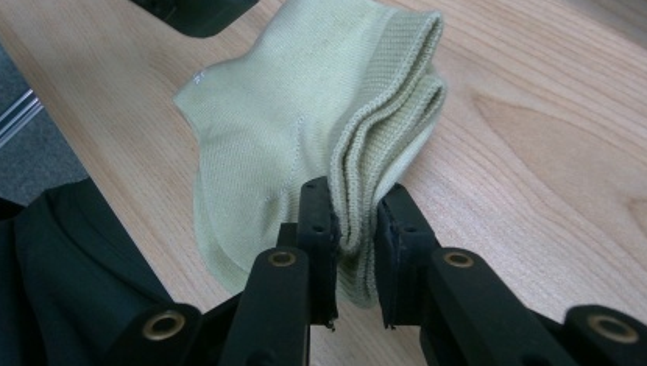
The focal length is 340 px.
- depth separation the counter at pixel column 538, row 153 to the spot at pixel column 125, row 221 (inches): 0.9
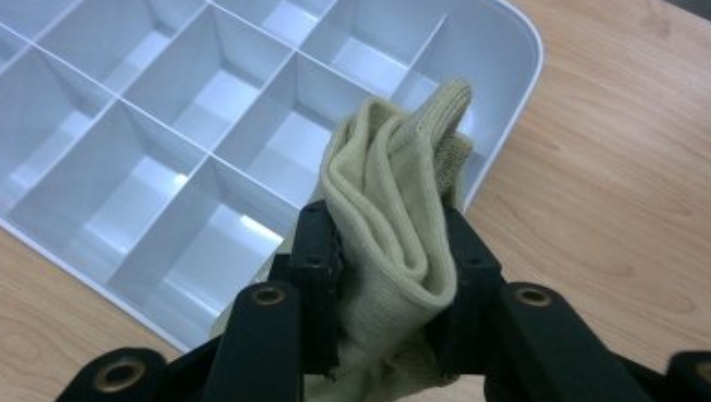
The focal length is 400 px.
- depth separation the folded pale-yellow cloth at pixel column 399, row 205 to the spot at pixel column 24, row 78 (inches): 5.4
